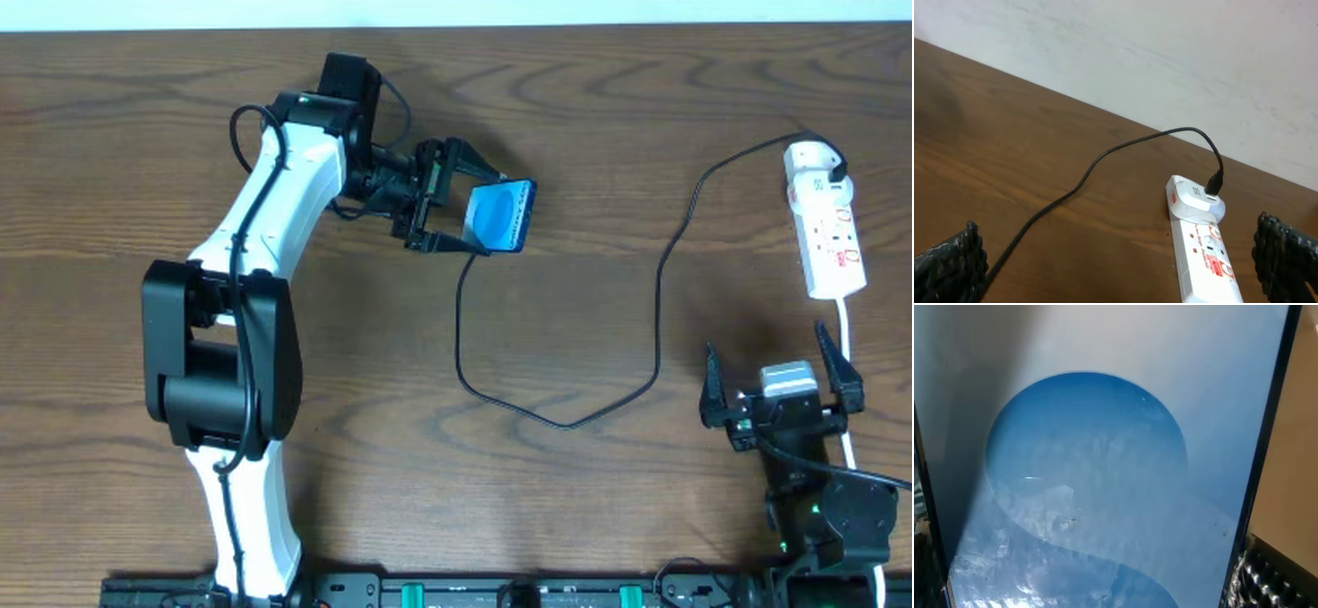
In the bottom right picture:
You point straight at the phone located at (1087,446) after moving 0 centimetres to the right and 4 centimetres up.
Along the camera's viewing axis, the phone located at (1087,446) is 7 centimetres out.
